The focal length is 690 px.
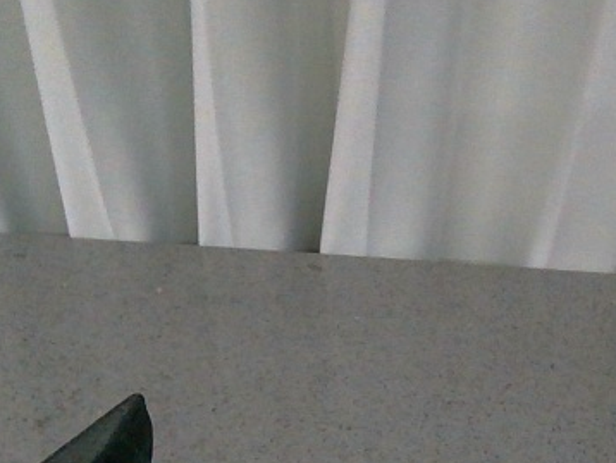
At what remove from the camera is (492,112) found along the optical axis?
59.1 centimetres

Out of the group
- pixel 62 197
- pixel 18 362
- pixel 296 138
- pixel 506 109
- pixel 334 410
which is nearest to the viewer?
pixel 334 410

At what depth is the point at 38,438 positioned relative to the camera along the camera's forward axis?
460mm

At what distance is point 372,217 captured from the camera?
2.108 feet

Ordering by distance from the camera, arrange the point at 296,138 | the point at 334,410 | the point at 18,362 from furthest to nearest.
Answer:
the point at 296,138 > the point at 18,362 > the point at 334,410

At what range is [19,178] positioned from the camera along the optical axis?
71.5cm

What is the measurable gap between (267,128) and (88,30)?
0.162 meters

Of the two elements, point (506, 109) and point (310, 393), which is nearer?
point (310, 393)

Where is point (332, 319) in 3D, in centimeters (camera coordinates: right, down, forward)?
(2.1, 7.4, 57.6)

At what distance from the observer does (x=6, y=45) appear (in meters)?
0.634

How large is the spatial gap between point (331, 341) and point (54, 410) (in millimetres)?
208

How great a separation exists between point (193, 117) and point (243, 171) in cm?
7.1

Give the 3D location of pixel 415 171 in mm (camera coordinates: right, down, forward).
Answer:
(97, -53, 613)

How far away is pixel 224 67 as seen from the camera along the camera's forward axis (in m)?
0.575

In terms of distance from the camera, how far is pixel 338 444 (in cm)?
44.7

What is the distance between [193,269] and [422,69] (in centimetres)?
27.6

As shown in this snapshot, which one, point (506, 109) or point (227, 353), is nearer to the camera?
point (227, 353)

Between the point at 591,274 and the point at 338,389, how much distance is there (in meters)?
0.293

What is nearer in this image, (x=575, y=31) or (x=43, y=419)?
(x=43, y=419)

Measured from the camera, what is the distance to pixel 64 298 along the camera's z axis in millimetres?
613

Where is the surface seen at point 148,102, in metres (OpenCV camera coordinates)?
(-0.143, -0.116, 0.647)

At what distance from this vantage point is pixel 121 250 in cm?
68.9

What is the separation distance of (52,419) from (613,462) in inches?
14.86
